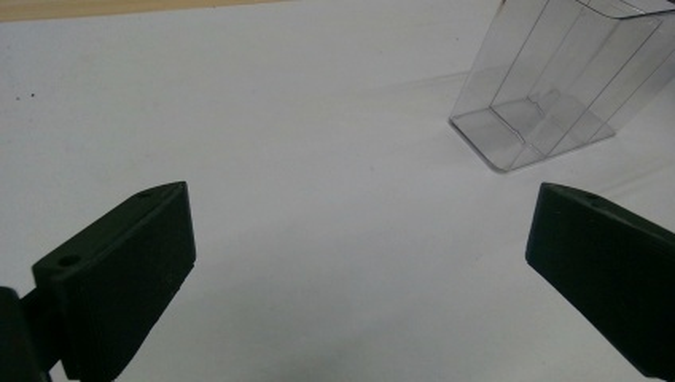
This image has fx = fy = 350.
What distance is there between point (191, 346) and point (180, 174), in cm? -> 9.7 centimetres
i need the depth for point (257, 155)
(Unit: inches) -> 8.4 inches
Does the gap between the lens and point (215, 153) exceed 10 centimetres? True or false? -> True
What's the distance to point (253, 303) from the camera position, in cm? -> 15.8 centimetres
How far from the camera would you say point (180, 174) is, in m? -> 0.198 metres
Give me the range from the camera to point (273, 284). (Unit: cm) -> 16.5 centimetres
